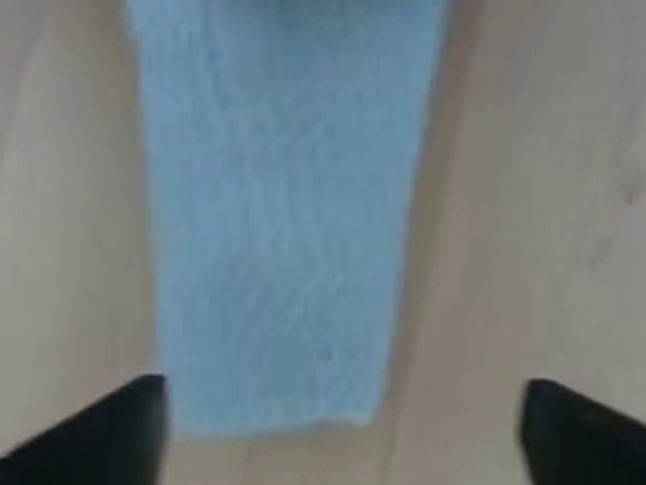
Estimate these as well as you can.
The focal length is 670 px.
Input: Out of the point at (448, 31) and the point at (170, 215), which one is the farther away?
Output: The point at (448, 31)
Input: The point at (201, 230) is less than 38 centimetres from camera, true?
Output: Yes
Input: Tell me the distance from the camera to the point at (131, 279). Round it. Don't use digits.
Output: Twenty-one centimetres
